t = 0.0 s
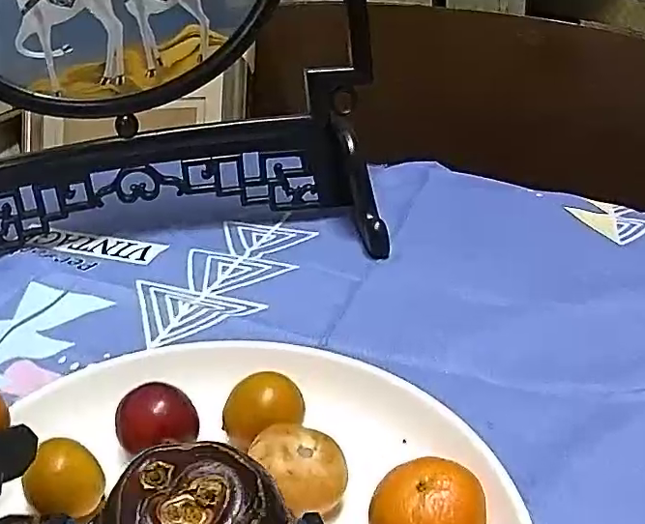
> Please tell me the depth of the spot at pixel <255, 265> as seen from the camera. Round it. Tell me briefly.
I'd estimate 45 centimeters.
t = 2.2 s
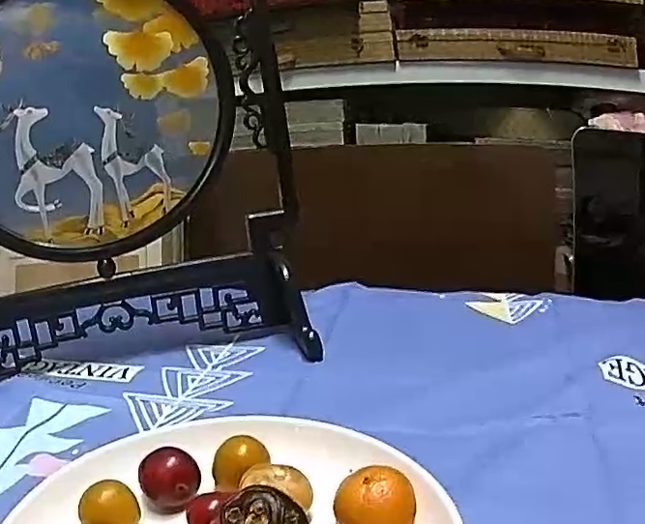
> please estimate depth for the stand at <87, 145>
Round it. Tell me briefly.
53 centimeters.
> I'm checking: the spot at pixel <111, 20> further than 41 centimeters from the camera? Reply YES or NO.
YES
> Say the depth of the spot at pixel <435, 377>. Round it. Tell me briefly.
Approximately 52 centimeters.
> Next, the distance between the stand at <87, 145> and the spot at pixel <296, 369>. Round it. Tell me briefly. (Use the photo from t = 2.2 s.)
About 29 centimeters.
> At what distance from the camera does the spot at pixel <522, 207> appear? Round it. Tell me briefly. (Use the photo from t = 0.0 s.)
Roughly 55 centimeters.
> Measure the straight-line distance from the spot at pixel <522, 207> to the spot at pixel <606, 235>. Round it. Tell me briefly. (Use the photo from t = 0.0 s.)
Estimated: 9 centimeters.
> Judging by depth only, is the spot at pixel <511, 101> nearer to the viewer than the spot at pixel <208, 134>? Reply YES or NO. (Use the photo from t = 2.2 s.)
NO
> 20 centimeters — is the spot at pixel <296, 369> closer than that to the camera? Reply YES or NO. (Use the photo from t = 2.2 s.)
NO
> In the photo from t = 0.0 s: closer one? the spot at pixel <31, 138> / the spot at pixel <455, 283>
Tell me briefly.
Should be the spot at pixel <455, 283>.
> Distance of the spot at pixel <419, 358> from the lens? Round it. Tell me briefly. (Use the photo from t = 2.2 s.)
Somewhere near 55 centimeters.
